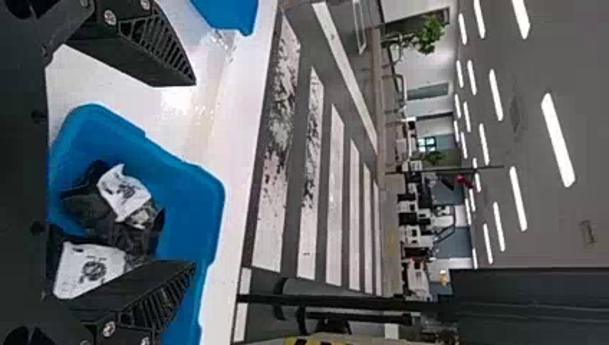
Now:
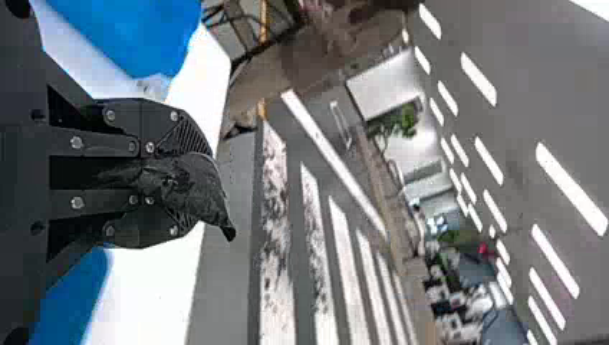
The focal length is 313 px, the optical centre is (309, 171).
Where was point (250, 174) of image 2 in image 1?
[264, 75]
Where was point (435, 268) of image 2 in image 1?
[413, 185]
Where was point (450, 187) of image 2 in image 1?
[450, 111]
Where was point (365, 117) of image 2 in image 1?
[385, 19]
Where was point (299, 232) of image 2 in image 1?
[300, 135]
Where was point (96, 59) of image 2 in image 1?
[190, 12]
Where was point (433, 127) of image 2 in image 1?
[454, 45]
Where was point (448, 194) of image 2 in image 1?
[446, 118]
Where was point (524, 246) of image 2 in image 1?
[498, 181]
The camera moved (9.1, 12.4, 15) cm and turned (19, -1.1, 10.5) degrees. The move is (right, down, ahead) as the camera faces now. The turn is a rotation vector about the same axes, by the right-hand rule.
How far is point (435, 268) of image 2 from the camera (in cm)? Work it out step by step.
Same point in image 1: (413, 185)
Lens distortion: small
Without the rotation = (413, 185) rotated by (-19, 1.1, -10.5) degrees = (437, 272)
Parallax in y = 272 - 268 = 4 px, too small to triangulate
Estimated depth ≈ 866.3 cm
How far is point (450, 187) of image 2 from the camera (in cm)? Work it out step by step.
Same point in image 1: (450, 111)
Lens distortion: small
Without the rotation = (450, 111) rotated by (-19, 1.1, -10.5) degrees = (451, 190)
Parallax in y = 190 - 187 = 3 px, too small to triangulate
Estimated depth ≈ 1109.3 cm
